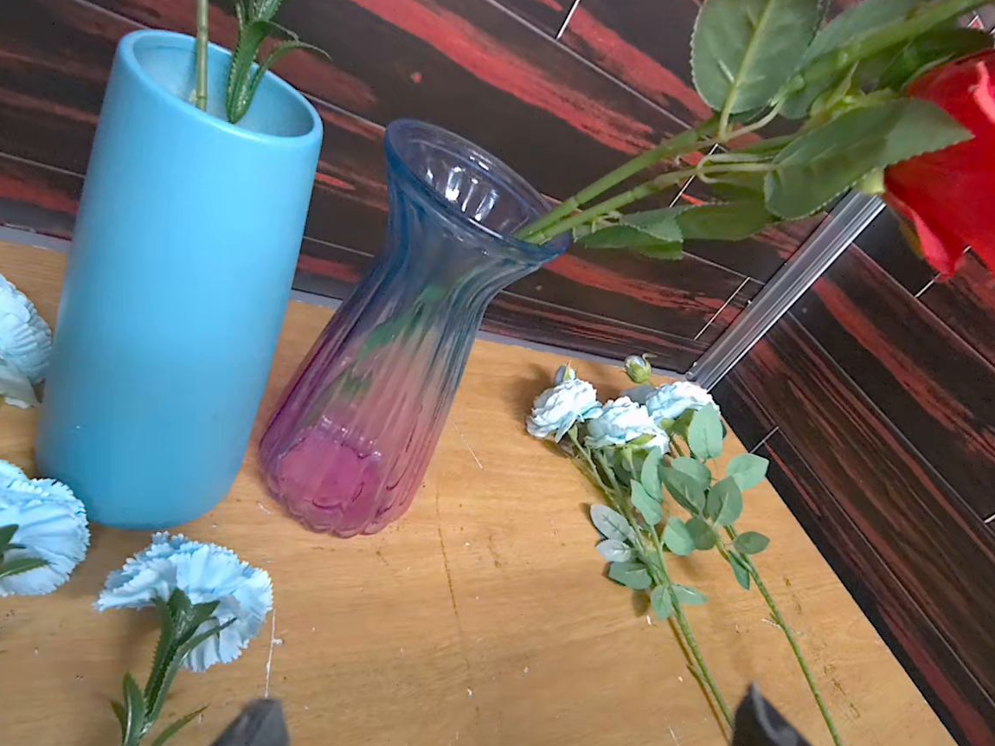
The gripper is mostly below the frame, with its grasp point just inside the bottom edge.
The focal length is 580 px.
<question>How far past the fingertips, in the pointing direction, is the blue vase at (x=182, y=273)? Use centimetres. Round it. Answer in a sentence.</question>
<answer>To be level with the blue vase at (x=182, y=273), the gripper must still advance 16cm.</answer>
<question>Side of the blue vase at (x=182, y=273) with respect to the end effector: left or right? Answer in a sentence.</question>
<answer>Relative to the end effector, the blue vase at (x=182, y=273) falls on the left.</answer>
